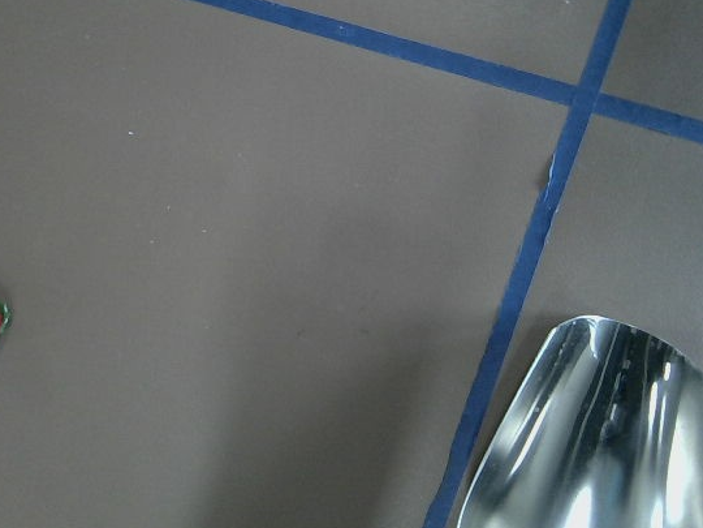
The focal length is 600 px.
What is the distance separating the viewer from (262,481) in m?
0.30

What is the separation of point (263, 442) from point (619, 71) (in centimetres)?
24.7

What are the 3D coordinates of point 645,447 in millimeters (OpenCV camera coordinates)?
(126, 79, 262)

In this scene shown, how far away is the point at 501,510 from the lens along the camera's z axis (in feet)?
0.88

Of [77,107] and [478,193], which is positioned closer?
[478,193]

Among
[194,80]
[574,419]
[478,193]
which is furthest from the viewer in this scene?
[194,80]

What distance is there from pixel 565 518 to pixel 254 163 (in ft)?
0.72

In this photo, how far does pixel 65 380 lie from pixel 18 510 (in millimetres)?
77

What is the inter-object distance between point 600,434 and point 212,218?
21.0cm

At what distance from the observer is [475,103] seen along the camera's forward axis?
29.1 centimetres

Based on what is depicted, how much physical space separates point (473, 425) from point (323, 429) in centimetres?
7.3

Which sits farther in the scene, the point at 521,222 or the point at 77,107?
the point at 77,107

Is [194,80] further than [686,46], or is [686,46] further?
[194,80]

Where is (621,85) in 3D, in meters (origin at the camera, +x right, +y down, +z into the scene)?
(0.125, -0.083, 0.282)

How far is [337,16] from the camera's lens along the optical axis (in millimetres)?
301

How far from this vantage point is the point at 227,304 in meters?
0.31

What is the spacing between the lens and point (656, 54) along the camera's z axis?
0.917 feet

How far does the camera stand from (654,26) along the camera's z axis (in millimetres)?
280

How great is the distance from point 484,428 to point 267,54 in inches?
8.43

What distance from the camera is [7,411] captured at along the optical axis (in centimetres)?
32.4

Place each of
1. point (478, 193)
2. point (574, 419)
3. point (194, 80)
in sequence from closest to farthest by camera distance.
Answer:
point (574, 419), point (478, 193), point (194, 80)

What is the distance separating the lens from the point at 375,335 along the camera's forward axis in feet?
0.97

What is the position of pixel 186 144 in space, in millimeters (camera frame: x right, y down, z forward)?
(-86, -62, 312)
